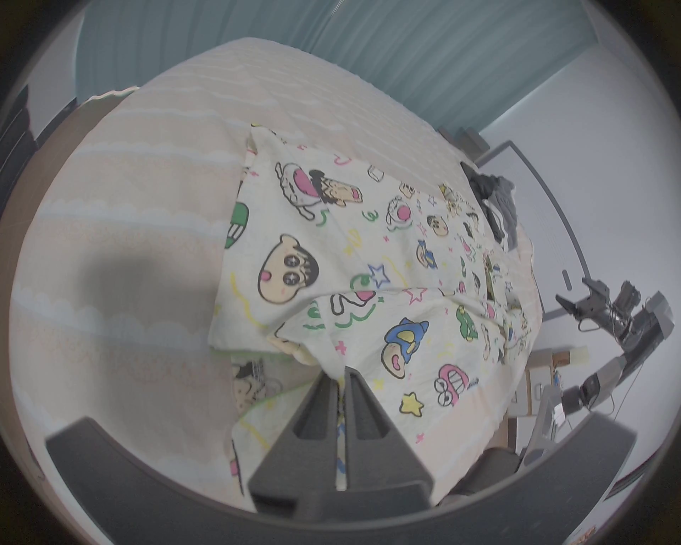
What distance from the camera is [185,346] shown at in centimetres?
8.0

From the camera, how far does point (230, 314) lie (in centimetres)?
9.6

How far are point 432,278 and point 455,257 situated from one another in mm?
90

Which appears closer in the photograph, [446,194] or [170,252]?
[170,252]

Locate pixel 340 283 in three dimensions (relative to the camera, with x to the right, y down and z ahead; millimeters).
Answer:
(0, 8, 131)

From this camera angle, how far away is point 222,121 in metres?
0.150

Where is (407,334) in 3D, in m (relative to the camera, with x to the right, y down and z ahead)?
(0.049, 0.045, 0.126)

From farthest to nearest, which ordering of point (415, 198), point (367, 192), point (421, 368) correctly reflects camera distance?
point (415, 198), point (367, 192), point (421, 368)

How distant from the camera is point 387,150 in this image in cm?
32.1

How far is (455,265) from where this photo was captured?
0.234m

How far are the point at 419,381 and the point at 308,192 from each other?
170mm

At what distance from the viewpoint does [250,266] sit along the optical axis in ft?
0.366

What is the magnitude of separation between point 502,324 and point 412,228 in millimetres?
237

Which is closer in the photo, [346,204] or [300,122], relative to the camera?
[346,204]

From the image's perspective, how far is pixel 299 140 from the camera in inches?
7.50

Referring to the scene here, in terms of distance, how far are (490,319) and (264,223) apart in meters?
0.306

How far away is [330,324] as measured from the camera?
0.102 meters

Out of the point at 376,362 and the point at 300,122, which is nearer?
the point at 376,362

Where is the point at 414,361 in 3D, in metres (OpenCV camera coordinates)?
(0.056, 0.067, 0.124)

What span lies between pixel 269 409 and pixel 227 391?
26 mm

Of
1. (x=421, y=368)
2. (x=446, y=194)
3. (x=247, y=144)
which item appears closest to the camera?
(x=421, y=368)

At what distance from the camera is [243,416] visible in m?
0.078

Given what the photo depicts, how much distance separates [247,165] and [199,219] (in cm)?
7.1
